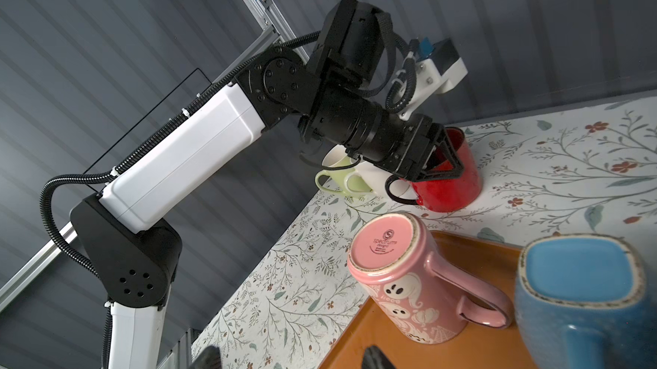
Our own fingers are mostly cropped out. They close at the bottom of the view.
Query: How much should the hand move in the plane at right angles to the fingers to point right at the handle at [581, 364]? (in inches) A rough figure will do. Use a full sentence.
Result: Centering the claw on the handle at [581, 364] means moving it 6 inches to the right and 2 inches down.
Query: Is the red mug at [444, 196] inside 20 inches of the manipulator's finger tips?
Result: yes
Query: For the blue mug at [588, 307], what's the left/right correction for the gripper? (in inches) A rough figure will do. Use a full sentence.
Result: Measured sideways from the fingers, the position of the blue mug at [588, 307] is 6 inches to the right.
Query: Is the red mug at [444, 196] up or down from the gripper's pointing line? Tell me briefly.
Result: The gripper should go down.
